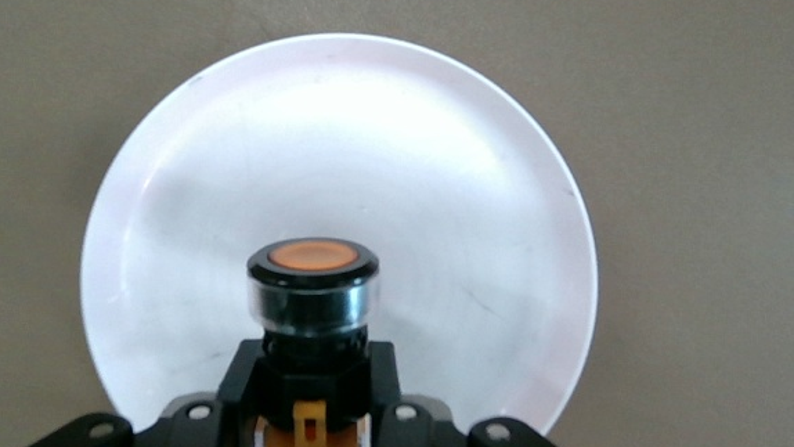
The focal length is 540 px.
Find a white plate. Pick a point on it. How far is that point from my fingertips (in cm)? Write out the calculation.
Where the fingertips would meet: at (319, 375), depth ≈ 16.4 cm
White plate: at (368, 140), depth ≈ 19.7 cm
Ahead = object depth - fingertip depth = 19.7 - 16.4 = 3.3 cm
Right of the fingertips ≈ 1.6 cm
Down from the fingertips ≈ -7.4 cm
Distance = √(ahead² + right² + down²) = √(3.3² + 1.6² + (-7.4)²) = 8.3 cm
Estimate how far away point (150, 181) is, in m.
0.195
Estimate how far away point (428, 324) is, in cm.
20.6
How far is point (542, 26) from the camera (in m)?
0.199
